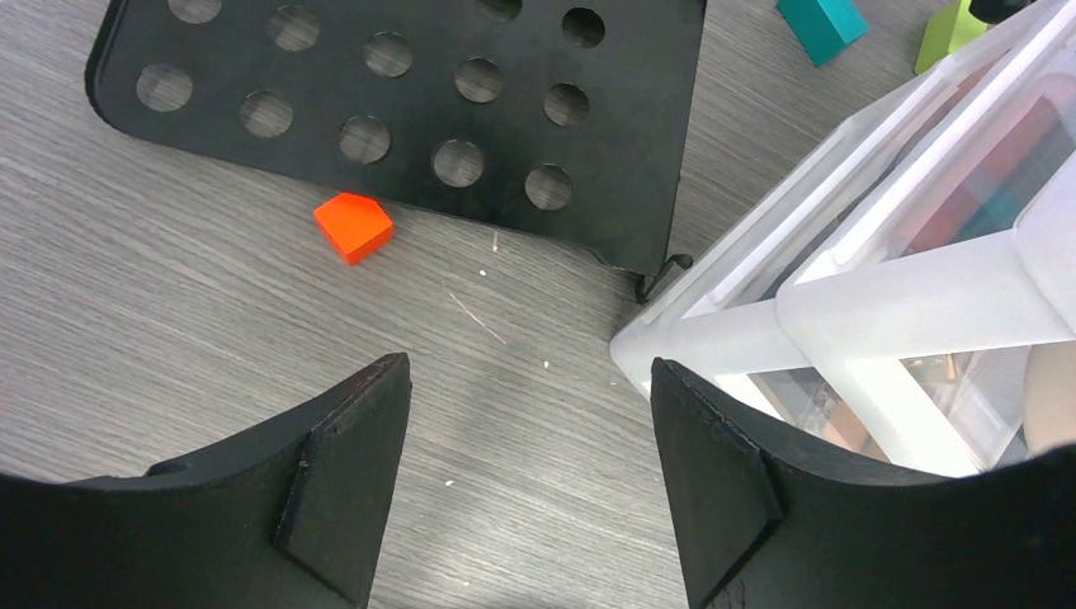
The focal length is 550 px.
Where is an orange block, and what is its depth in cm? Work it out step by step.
Pixel: (353, 218)
Edges: (336, 196), (374, 251)
Size in the image = √((374 − 336)² + (251 − 196)²) = 67 px
Real size ≈ 2.8 cm
Distance from the camera = focal length × real size / size in the image = 550 × 2.8 / 67 = 23.0 cm
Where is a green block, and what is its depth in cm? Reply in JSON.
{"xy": [954, 28], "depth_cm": 35.4}
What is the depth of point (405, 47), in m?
0.256
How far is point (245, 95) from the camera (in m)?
0.239
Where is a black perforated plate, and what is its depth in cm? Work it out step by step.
Pixel: (259, 79)
Edges: (98, 41), (684, 138)
Size in the image = √((684 − 98)² + (138 − 41)²) = 594 px
Real size ≈ 26.4 cm
Distance from the camera = focal length × real size / size in the image = 550 × 26.4 / 594 = 24.4 cm
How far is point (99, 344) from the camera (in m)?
0.228
